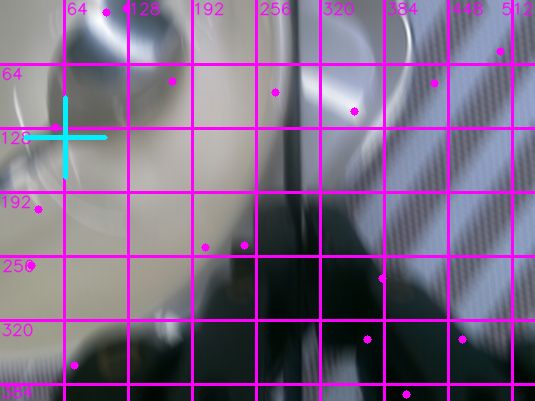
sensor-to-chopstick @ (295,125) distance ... 0.097 m.
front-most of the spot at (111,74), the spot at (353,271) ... The spot at (353,271).
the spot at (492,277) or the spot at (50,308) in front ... The spot at (50,308).
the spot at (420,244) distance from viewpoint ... 0.128 m.
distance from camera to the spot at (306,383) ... 0.131 m.
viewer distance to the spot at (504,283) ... 0.126 m.
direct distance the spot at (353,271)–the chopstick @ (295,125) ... 0.043 m.
